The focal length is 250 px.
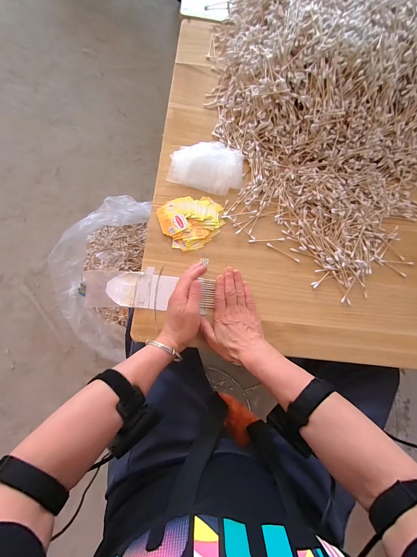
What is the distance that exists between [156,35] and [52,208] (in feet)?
3.146

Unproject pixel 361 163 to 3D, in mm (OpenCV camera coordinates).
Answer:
(293, -220, 477)

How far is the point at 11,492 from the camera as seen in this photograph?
0.699 feet

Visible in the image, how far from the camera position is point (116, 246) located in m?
0.882

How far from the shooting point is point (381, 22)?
443 mm

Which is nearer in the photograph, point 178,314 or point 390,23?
point 178,314

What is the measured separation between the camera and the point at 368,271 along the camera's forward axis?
46.7 centimetres

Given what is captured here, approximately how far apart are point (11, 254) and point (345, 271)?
51.03 inches

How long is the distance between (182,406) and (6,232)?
3.805 feet

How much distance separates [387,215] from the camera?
19.54 inches

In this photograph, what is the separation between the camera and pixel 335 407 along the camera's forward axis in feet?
0.966

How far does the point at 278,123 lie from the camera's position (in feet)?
1.644

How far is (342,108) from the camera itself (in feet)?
1.489

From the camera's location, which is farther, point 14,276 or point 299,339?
point 14,276

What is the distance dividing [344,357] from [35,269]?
1166mm

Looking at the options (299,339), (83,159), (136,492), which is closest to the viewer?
(136,492)

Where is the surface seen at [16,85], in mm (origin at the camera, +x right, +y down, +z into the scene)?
(-939, -943, 1215)

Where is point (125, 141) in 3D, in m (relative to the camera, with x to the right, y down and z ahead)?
(-0.361, -0.593, 1.077)

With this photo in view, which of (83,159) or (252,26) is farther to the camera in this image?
(83,159)

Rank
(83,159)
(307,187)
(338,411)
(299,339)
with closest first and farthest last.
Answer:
(338,411) → (299,339) → (307,187) → (83,159)

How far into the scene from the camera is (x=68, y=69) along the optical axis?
115.8 centimetres

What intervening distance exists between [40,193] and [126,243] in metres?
0.583

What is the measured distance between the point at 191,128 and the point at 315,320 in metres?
0.465
